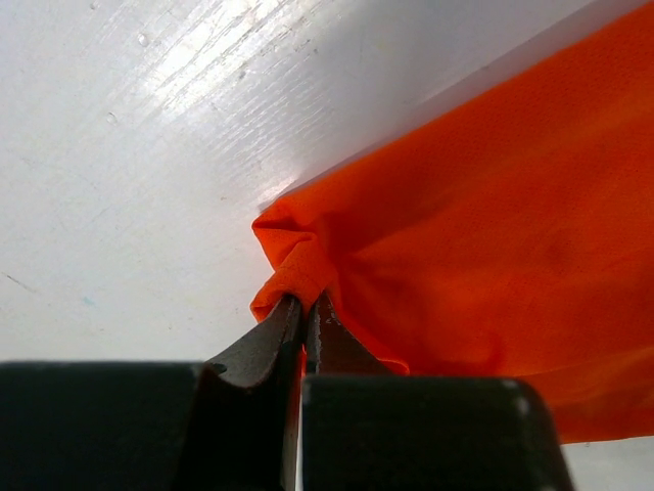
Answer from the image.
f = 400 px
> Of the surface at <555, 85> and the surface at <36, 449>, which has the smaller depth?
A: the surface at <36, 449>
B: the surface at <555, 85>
A: the surface at <36, 449>
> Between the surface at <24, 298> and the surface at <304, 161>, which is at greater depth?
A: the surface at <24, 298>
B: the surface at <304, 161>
A: the surface at <24, 298>
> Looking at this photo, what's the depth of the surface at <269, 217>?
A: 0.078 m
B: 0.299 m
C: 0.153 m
C: 0.153 m
